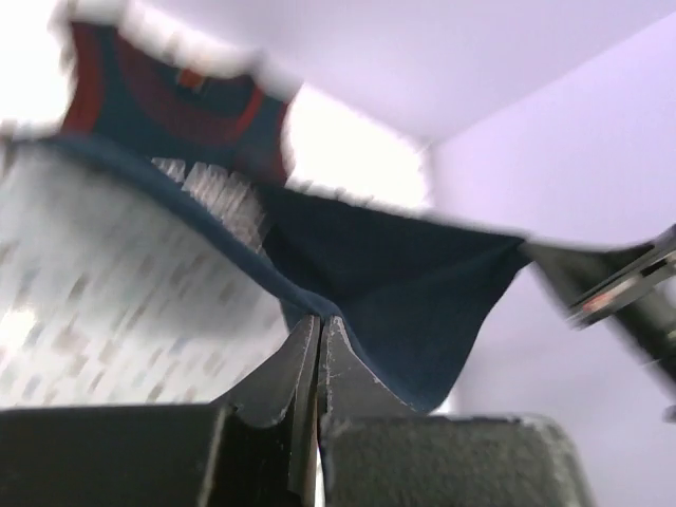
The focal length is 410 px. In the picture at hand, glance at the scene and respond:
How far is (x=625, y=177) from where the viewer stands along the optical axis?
69.6cm

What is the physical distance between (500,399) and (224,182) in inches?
25.69

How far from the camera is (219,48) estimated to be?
0.668 m

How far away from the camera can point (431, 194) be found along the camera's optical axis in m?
1.006

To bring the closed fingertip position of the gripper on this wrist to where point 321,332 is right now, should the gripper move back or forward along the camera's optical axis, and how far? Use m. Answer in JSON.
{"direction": "back", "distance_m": 0.024}

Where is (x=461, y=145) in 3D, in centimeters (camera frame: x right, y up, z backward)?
(27.3, 26.2, -96.4)

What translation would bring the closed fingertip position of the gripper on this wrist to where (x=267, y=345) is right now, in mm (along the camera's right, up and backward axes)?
(-104, -105, -450)

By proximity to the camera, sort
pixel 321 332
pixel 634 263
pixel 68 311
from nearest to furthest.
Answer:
pixel 321 332
pixel 634 263
pixel 68 311

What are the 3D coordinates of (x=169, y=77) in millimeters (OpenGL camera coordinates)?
(-264, 270, -614)

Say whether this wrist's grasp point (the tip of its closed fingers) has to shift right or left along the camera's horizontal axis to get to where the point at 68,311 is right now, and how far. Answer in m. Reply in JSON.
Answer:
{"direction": "left", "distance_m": 0.295}

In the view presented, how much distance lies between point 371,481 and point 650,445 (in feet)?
2.627

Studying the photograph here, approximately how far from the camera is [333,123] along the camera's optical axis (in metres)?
0.851

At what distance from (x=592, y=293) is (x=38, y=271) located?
1.859 ft

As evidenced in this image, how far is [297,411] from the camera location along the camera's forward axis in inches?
2.76

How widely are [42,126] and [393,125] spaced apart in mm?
635

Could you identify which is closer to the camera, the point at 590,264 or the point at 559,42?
the point at 590,264

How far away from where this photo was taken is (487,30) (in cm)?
66.0

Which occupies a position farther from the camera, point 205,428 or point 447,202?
point 447,202

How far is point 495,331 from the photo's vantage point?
2.731ft

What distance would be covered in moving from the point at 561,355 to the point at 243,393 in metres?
0.785

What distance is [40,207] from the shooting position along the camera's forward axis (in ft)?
1.483

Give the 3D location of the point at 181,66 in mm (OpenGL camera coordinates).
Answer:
(-255, 297, -635)

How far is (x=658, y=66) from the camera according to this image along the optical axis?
2.241ft

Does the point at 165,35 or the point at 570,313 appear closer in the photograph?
the point at 570,313

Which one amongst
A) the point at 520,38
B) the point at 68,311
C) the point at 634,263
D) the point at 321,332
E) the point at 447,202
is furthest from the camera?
the point at 447,202

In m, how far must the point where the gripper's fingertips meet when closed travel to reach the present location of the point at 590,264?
0.356

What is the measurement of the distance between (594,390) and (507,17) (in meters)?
0.624
